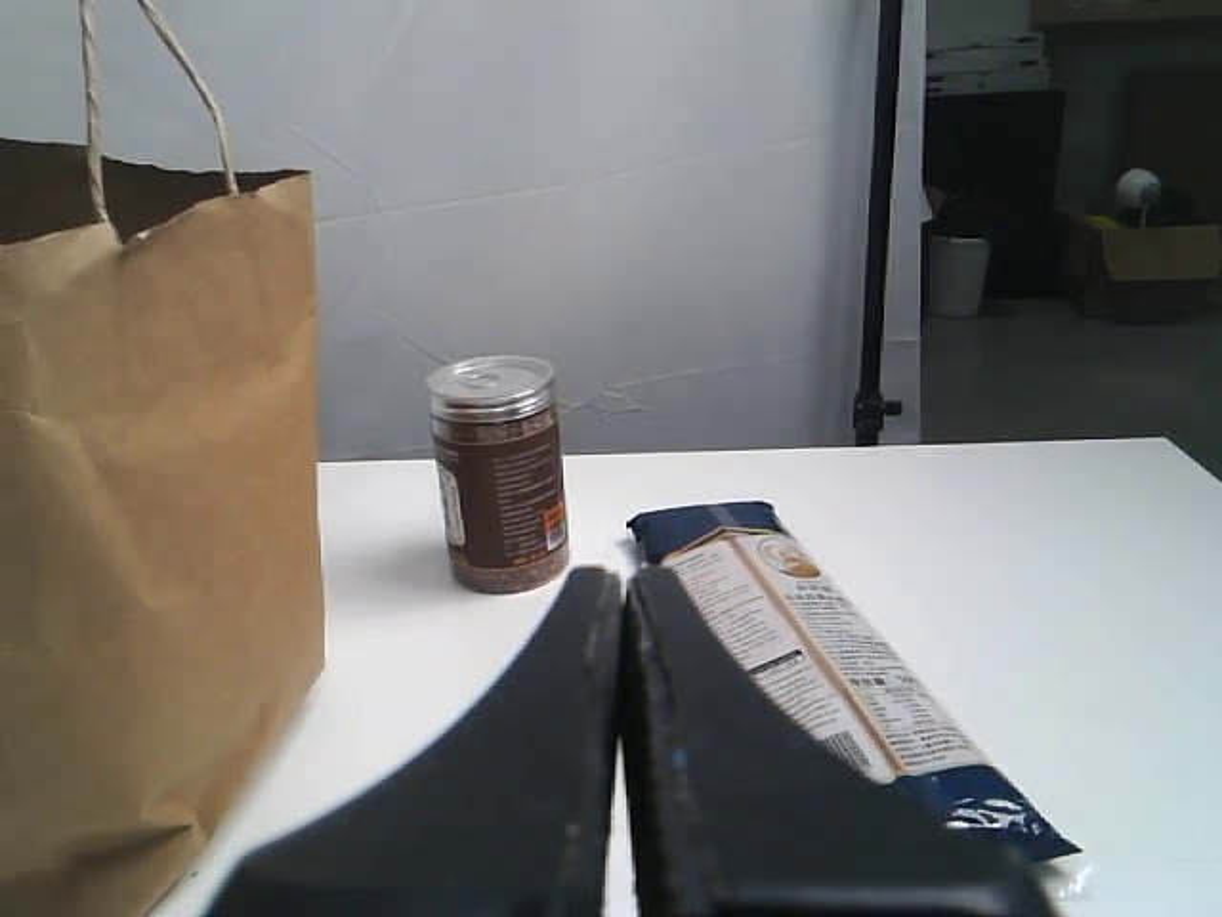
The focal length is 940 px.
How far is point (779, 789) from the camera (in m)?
0.067
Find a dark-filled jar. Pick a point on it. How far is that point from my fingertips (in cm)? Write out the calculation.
Where the fingertips would meet: pixel (621, 683), depth: about 12.0 cm
Dark-filled jar: pixel (493, 405), depth: about 50.5 cm
Forward = object depth - fingertip depth = 50.5 - 12.0 = 38.5 cm
Right of the fingertips: about -6.4 cm
Down from the fingertips: about -4.1 cm
Straight-line distance = sqrt(forward^2 + right^2 + down^2) = sqrt(38.5^2 + (-6.4)^2 + (-4.1)^2) = 39.2 cm
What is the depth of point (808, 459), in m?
0.689
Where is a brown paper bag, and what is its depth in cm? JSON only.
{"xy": [163, 583], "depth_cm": 32.9}
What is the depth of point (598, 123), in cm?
87.5
